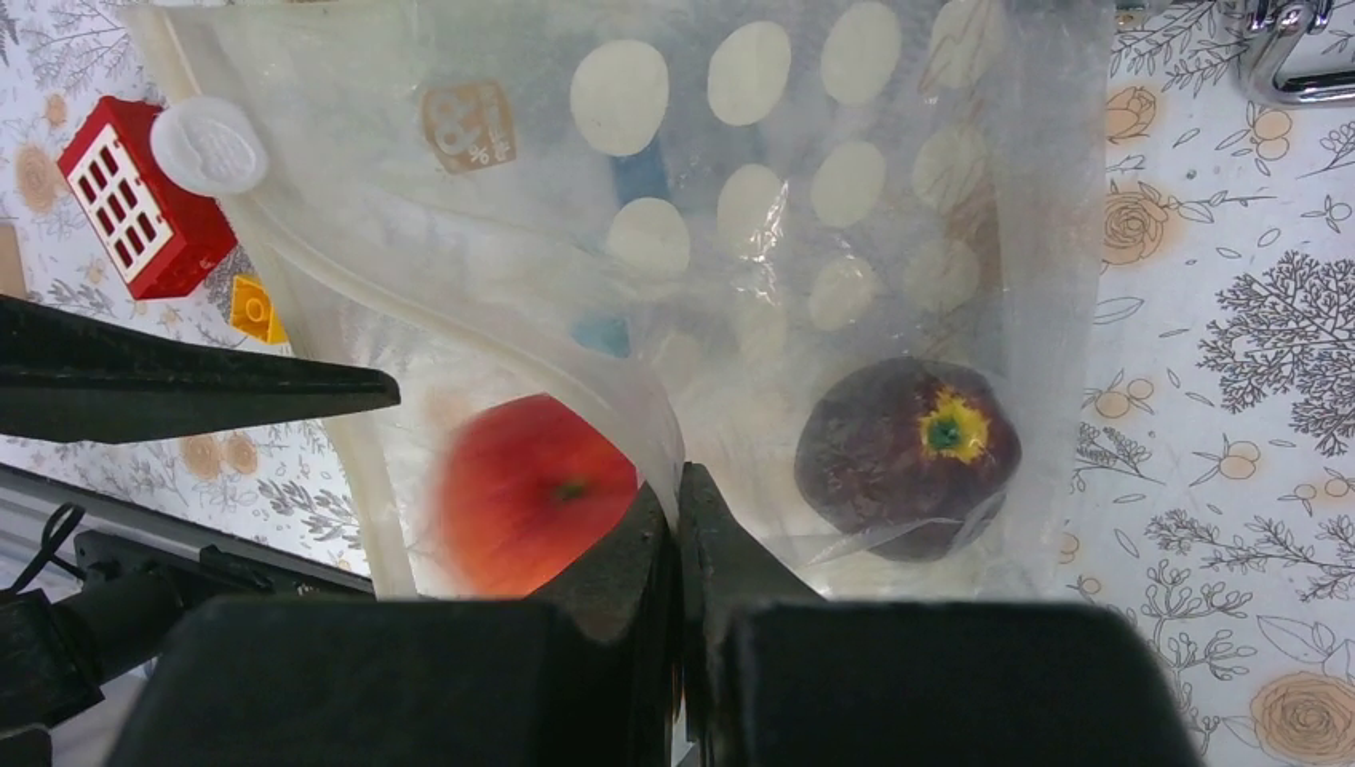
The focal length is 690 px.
1. Please work out how wide the dark maroon fruit located at (911, 456) is. (in centimetres) Leave out the unit.
8.7
2. distance from the red block located at (136, 216) to the dark maroon fruit located at (911, 456), in centimetres? Leave out the unit.
43.9
3. So which is further, the dark maroon fruit located at (911, 456) or the red block located at (136, 216)?
red block
